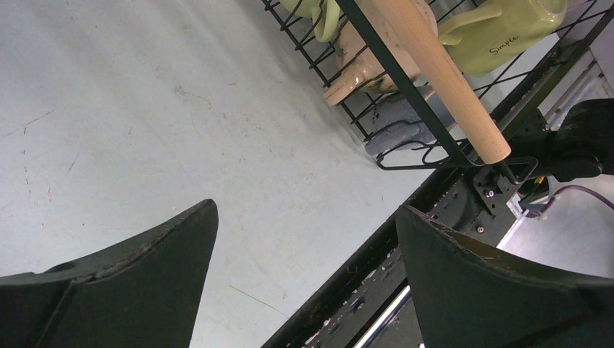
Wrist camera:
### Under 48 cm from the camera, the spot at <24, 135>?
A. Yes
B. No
A

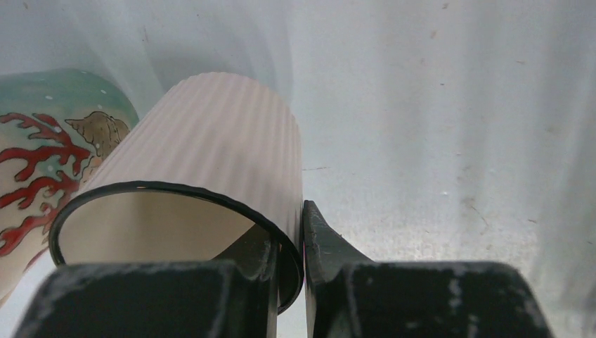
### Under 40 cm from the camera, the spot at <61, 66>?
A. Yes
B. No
A

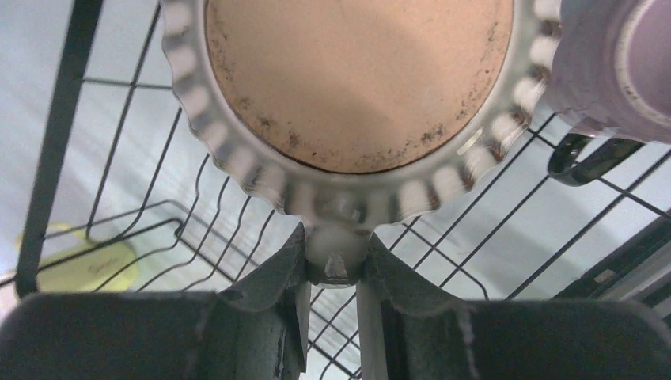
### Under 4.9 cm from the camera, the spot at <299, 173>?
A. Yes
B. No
B

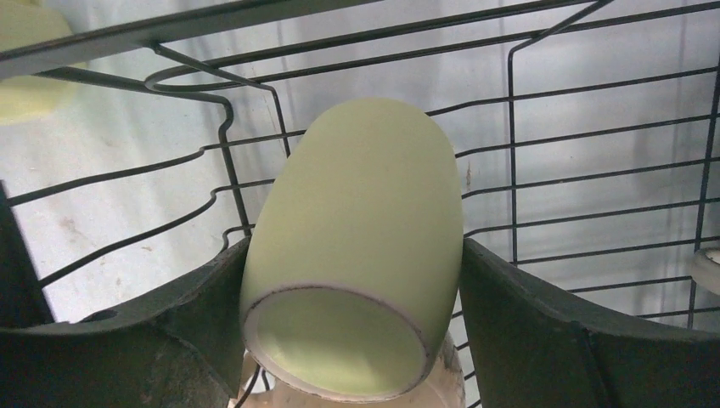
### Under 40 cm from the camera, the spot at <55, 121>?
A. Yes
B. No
A

